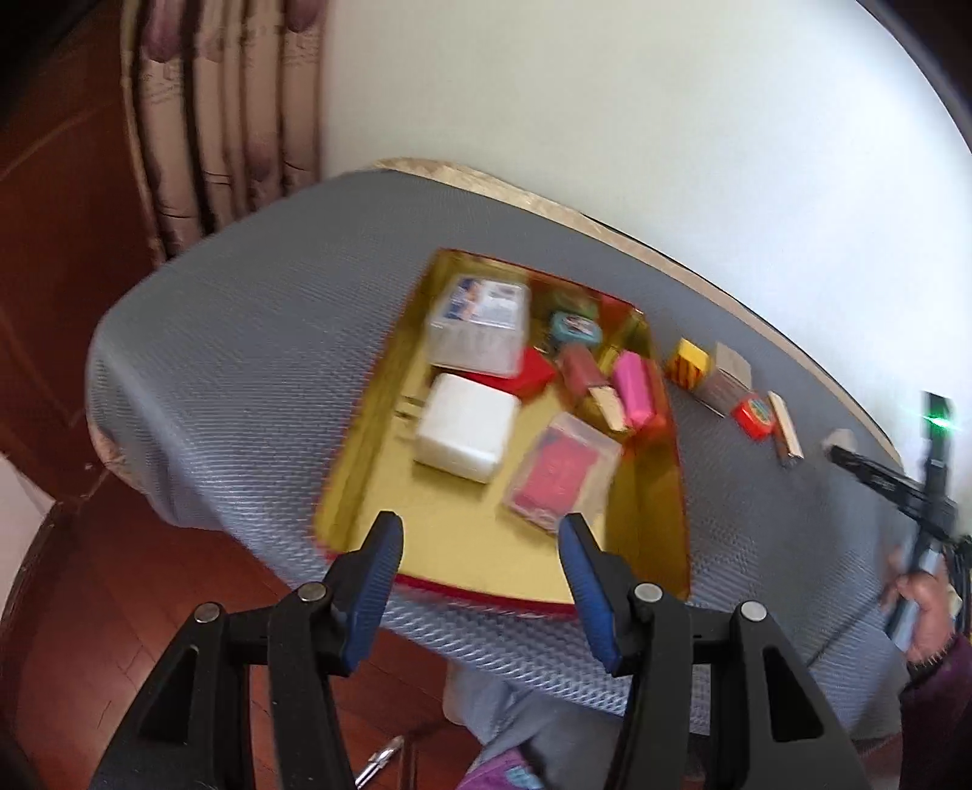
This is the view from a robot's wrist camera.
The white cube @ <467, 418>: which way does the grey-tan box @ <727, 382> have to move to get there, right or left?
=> left
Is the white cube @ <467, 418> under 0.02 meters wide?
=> no
